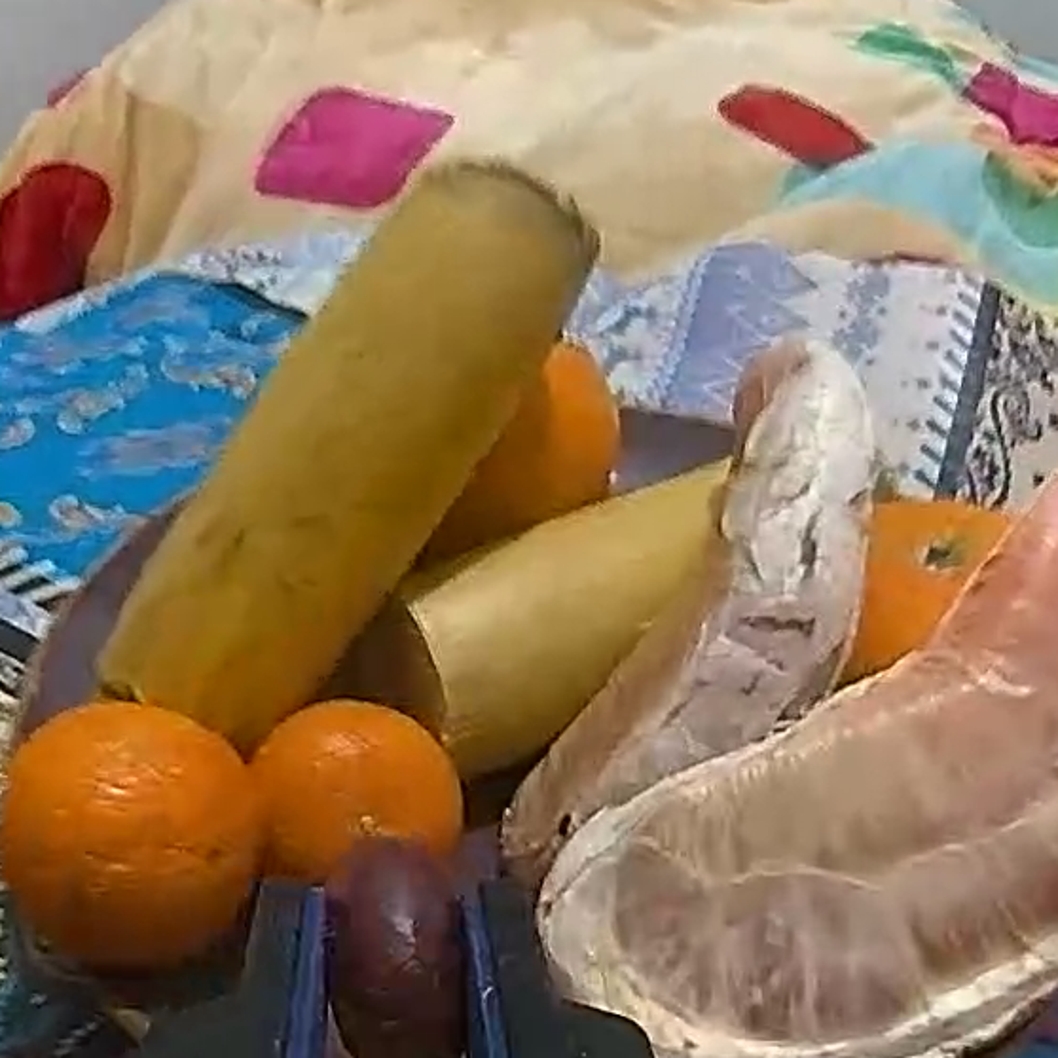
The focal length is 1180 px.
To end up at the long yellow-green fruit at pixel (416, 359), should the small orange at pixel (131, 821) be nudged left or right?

right

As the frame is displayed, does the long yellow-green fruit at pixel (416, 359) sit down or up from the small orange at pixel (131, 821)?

up

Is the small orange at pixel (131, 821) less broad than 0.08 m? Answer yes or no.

Yes

